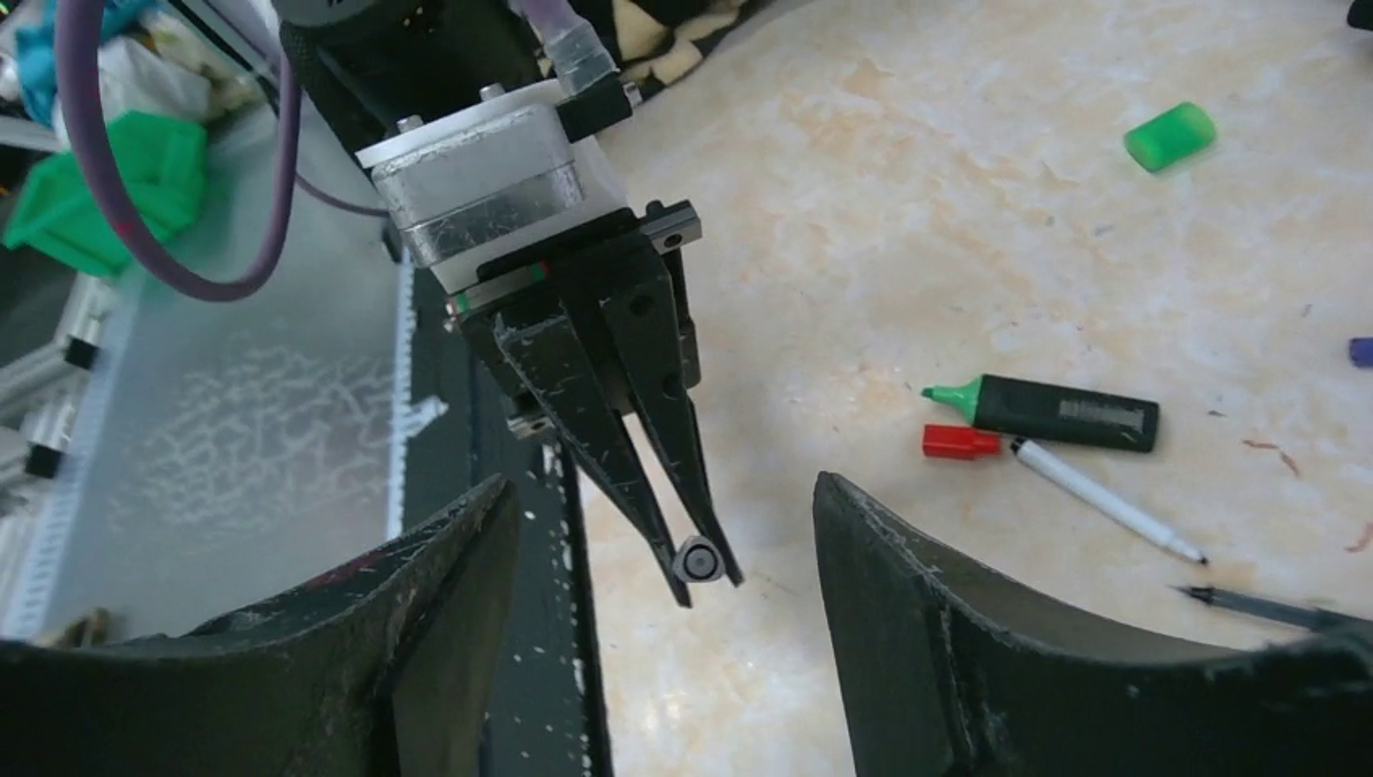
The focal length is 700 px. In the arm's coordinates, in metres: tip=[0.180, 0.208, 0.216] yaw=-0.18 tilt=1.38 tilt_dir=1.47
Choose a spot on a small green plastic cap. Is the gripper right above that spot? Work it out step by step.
Small green plastic cap: pixel (1174, 133)
Spot straight below the gripper: (834, 642)
Error right in the image ≈ 0.199 m
Error up in the image ≈ 0.228 m
Image right, in the arm's axes = (cos(yaw), sin(yaw)) = (cos(-0.18), sin(-0.18)) = (0.984, -0.179)
Image up, in the arm's axes = (-sin(yaw), cos(yaw)) = (0.179, 0.984)
Move = error right * image right + error up * image up = 0.199 * (0.984, -0.179) + 0.228 * (0.179, 0.984) = (0.237, 0.189) m
New position = tip + move = (0.180, 0.208) + (0.237, 0.189) = (0.417, 0.397) m
Distance to move = sqrt(0.237^2 + 0.189^2) = 0.303 m
Lined up (within 0.02 m)? 0.303 >= 0.02, so no
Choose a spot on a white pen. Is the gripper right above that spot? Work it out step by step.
White pen: pixel (1032, 454)
Spot straight below the gripper: (834, 642)
Error right in the image ≈ 0.099 m
Error up in the image ≈ 0.073 m
Image right, in the arm's axes = (cos(yaw), sin(yaw)) = (cos(-0.18), sin(-0.18)) = (0.984, -0.179)
Image up, in the arm's axes = (-sin(yaw), cos(yaw)) = (0.179, 0.984)
Move = error right * image right + error up * image up = 0.099 * (0.984, -0.179) + 0.073 * (0.179, 0.984) = (0.110, 0.054) m
New position = tip + move = (0.180, 0.208) + (0.110, 0.054) = (0.290, 0.262) m
Distance to move = sqrt(0.110^2 + 0.054^2) = 0.123 m
Lined up (within 0.02 m)? 0.123 >= 0.02, so no
